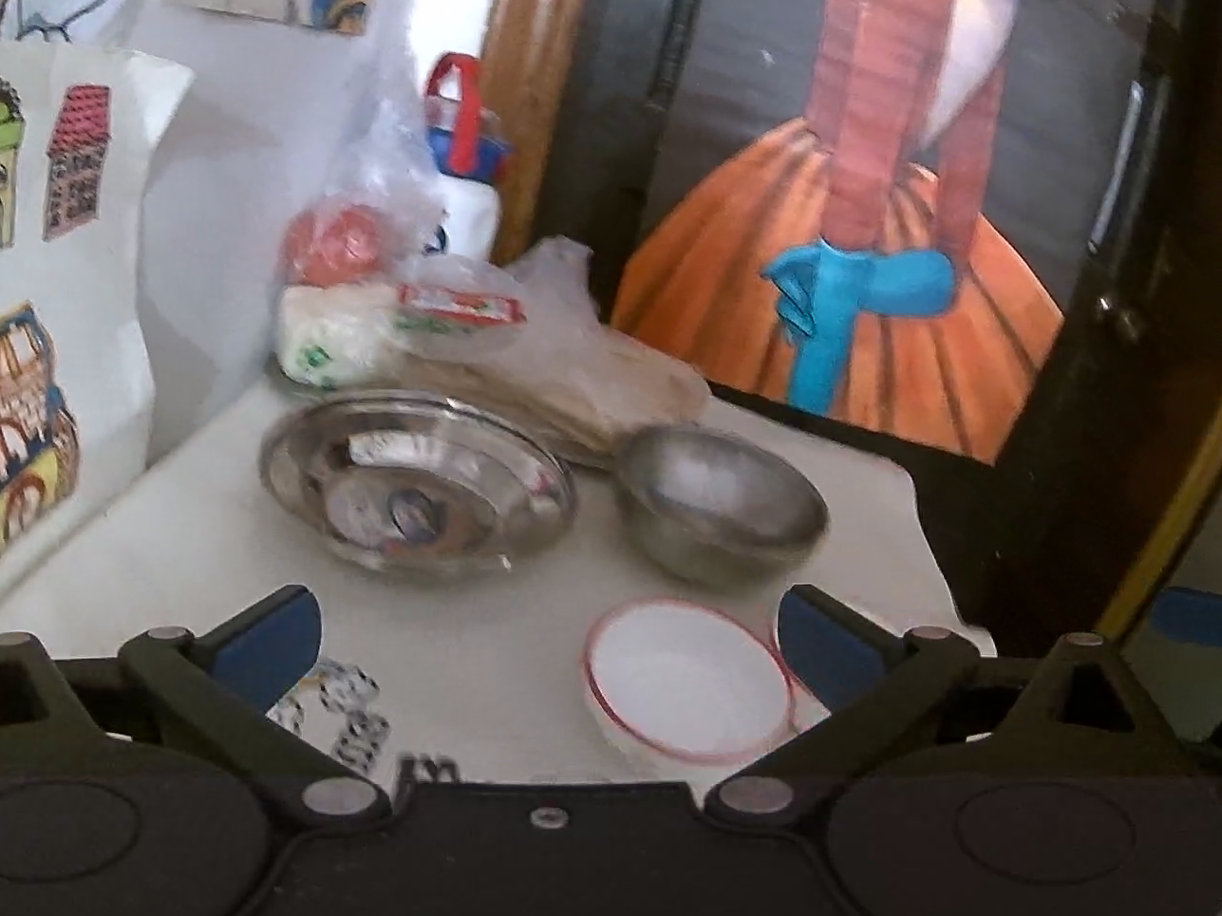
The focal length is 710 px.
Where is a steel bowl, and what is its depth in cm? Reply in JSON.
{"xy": [718, 506], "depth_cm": 41.0}
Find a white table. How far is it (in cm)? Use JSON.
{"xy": [466, 641], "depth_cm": 31.1}
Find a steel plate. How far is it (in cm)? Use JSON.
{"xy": [416, 489], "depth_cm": 38.8}
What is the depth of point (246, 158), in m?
0.378
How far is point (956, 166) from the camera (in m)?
0.738
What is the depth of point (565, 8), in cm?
53.0
